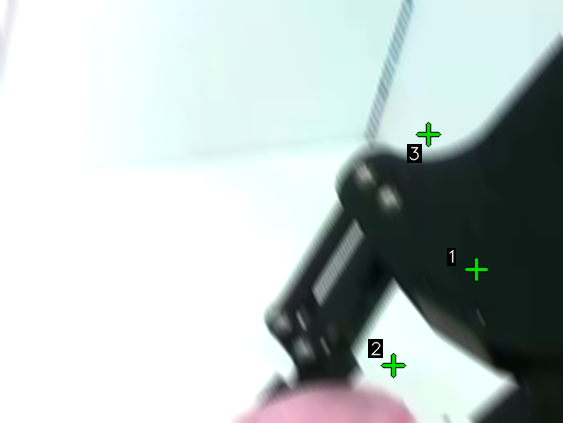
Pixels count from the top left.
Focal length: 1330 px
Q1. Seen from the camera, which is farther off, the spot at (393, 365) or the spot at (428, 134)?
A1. the spot at (428, 134)

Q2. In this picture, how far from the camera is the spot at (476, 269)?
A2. 0.248 metres

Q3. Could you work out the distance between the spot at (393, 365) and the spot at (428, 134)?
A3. 0.369 metres

